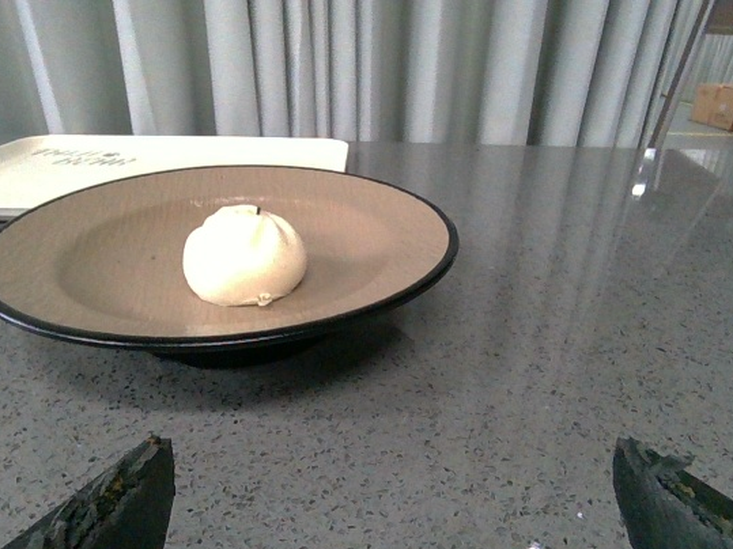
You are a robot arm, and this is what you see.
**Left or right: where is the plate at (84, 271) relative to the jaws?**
Left

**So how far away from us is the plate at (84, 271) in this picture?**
269 mm

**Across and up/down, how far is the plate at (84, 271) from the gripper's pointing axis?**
Left by 135 mm, then down by 38 mm

